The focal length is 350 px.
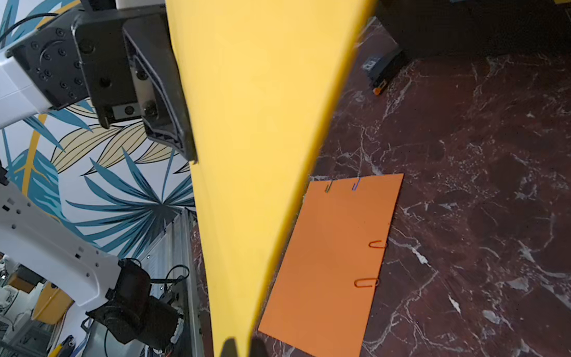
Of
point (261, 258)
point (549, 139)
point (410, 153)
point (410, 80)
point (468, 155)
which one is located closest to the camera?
point (261, 258)

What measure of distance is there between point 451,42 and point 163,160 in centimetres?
58.6

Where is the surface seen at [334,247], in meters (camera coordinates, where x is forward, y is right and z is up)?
(0.451, 0.056, -0.079)

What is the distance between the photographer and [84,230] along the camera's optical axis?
2.590 feet

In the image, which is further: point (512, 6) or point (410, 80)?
point (410, 80)

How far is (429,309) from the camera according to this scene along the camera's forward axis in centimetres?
33.9

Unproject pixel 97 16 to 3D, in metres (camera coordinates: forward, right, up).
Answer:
(0.169, -0.099, 0.080)

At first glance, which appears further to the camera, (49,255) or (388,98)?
(388,98)

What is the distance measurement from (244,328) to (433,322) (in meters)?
0.294

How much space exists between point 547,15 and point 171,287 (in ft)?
2.100

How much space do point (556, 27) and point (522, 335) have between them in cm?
26.0

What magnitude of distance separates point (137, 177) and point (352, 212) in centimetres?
52.5

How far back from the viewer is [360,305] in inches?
15.14

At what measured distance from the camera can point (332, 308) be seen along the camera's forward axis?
1.328 feet

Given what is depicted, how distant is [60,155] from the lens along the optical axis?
2.266 ft

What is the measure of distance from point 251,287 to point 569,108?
0.390m

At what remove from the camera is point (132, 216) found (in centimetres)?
81.3

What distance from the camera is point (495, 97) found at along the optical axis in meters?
0.411

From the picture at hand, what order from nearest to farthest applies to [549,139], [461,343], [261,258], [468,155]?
[261,258] < [461,343] < [549,139] < [468,155]

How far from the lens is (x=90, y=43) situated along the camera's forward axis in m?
0.170

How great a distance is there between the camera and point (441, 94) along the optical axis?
46.9 centimetres

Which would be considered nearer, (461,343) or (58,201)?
(461,343)

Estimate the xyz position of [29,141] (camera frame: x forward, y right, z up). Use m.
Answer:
(0.658, -0.531, 0.070)
